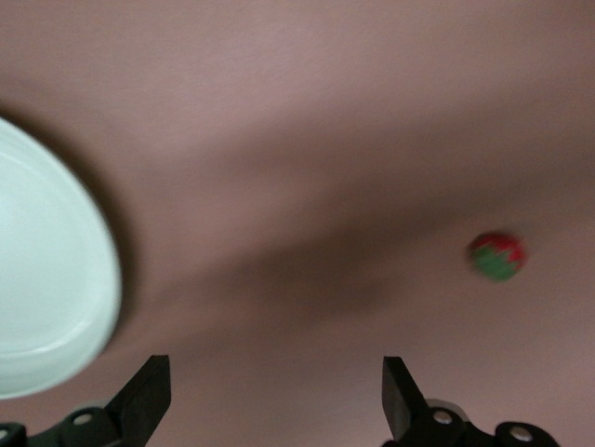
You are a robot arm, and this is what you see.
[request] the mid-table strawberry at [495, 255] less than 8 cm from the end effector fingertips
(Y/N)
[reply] N
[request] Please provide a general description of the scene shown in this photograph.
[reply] The photograph looks down on a plain, pinkish-brown surface with soft shadows across it. A pale, round dish is partly visible at the left edge, and a small red and green object resembling a strawberry lies on the right. Two black gripper fingers extend into view along the bottom edge.
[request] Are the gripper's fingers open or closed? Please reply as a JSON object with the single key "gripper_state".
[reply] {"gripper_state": "open"}
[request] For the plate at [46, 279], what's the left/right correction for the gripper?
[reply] 15.9 cm to the left
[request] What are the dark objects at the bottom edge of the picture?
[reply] Black gripper fingers
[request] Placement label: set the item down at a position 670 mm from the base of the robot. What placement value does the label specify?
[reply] The label specifies a placement value of 670 mm.
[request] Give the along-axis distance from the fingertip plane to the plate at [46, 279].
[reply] 7.6 cm
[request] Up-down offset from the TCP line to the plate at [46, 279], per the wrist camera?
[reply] 2.1 cm up
